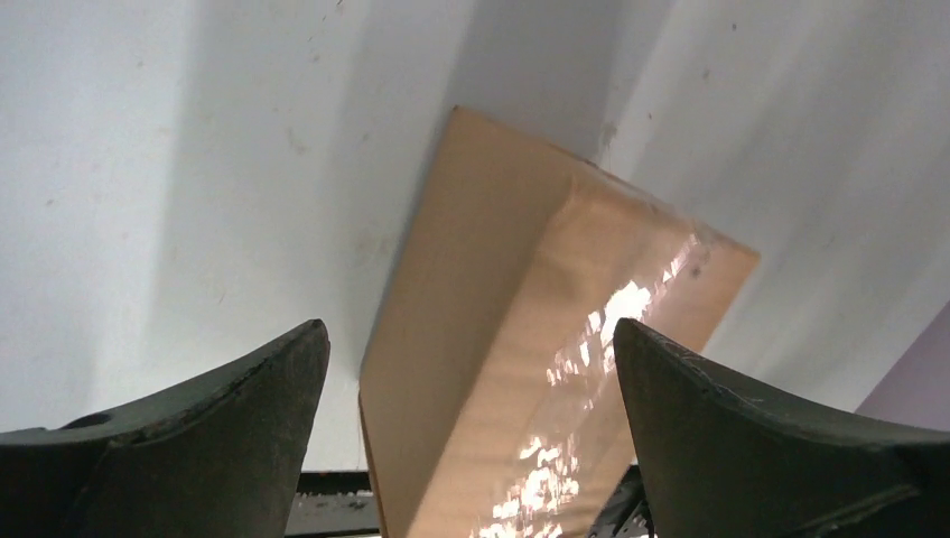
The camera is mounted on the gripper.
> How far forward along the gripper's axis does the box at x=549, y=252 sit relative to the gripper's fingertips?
Estimated 0.018 meters.
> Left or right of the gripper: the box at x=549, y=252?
Right, judging by the image.
